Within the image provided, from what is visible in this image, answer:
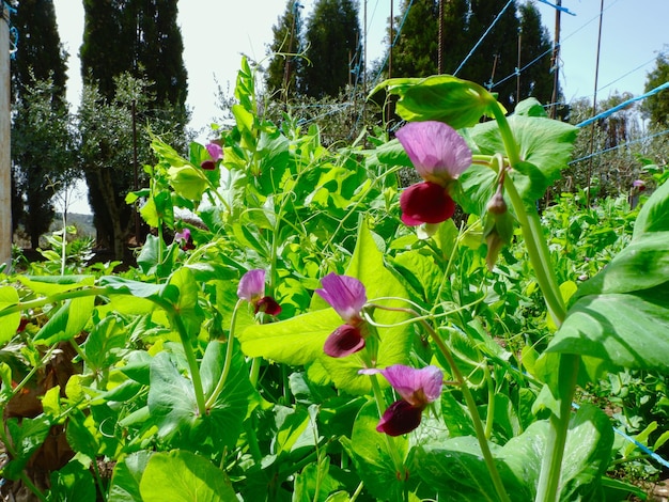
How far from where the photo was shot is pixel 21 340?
0.94m

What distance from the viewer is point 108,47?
1339 centimetres

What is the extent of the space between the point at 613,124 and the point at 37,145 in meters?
15.3

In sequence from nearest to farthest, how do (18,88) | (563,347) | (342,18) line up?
(563,347), (18,88), (342,18)

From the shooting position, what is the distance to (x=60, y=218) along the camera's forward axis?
44.2 feet

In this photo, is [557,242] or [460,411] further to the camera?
[557,242]

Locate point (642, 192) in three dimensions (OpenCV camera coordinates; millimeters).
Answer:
(2130, -402, 3652)

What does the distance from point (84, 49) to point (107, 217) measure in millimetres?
4336

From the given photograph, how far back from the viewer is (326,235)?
96 cm

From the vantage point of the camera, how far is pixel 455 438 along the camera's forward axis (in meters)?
0.43

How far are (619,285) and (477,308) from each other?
1.69 feet

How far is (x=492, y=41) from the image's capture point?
15.9m

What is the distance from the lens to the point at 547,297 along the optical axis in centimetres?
32

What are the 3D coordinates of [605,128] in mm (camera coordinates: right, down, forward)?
(7959, -3595, 15531)

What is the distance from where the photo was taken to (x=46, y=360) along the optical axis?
747mm

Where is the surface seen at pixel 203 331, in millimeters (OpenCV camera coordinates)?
(-173, 106, 698)

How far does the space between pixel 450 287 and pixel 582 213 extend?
2356 millimetres

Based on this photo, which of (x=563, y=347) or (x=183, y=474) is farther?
(x=183, y=474)

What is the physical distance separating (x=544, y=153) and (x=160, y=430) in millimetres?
385

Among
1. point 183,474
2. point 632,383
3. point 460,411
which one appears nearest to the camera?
point 183,474

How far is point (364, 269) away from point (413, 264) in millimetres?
284

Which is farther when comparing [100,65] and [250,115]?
[100,65]

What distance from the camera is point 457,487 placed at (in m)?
0.39
